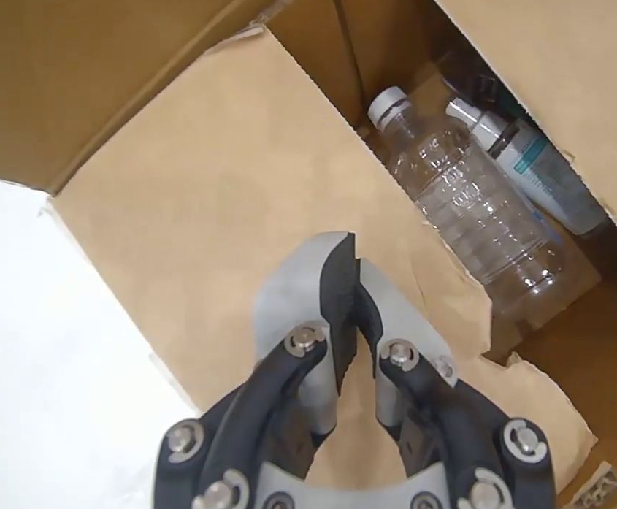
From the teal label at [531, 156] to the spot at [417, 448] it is 22.1 cm.
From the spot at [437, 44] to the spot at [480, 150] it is 8.9 cm.
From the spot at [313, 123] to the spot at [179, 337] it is 10.1 cm.
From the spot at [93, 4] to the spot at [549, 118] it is 18.7 cm.
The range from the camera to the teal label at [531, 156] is 21.9 cm.
